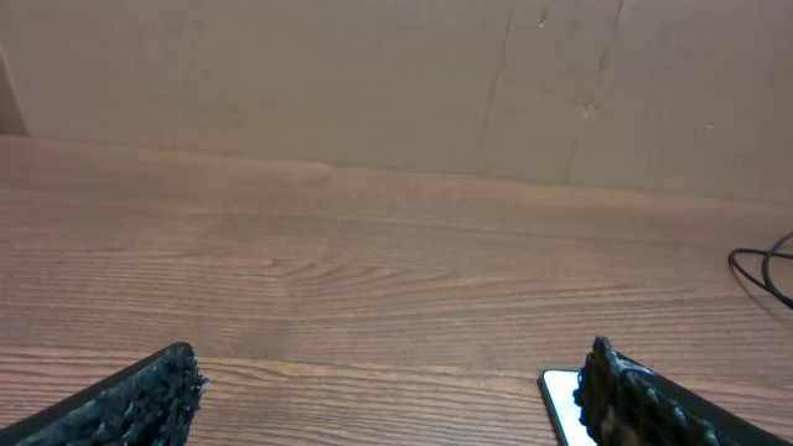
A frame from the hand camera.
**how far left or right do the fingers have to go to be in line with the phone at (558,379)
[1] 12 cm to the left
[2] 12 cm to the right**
2

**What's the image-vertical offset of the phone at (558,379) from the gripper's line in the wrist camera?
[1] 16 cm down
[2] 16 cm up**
1

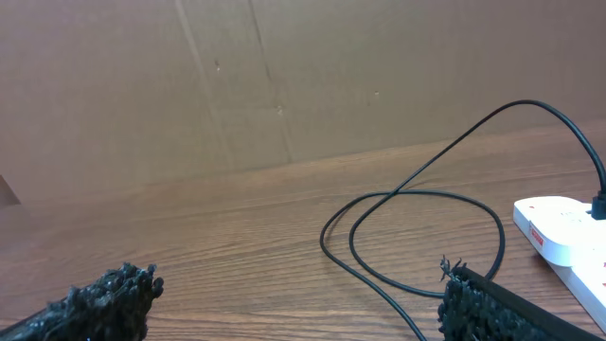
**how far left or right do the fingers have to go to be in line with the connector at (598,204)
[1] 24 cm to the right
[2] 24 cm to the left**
1

